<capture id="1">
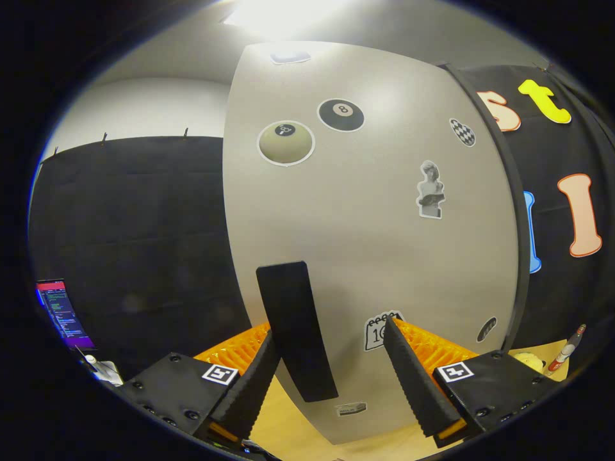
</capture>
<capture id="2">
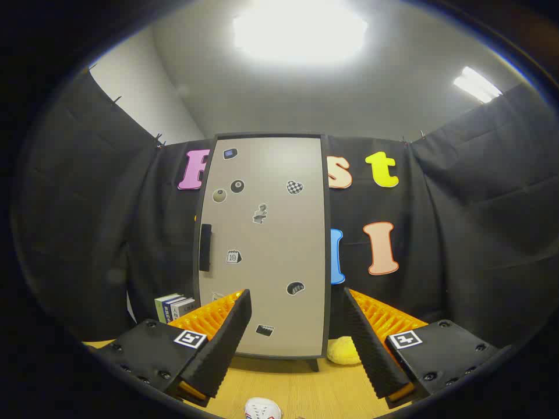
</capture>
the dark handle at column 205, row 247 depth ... 0.483 m
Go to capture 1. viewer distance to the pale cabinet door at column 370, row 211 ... 0.154 m
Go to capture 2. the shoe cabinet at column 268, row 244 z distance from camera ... 0.485 m
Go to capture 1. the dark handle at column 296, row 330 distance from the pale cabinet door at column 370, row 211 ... 0.110 m
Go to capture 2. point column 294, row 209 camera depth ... 0.512 m
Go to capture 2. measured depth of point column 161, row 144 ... 1.285 m
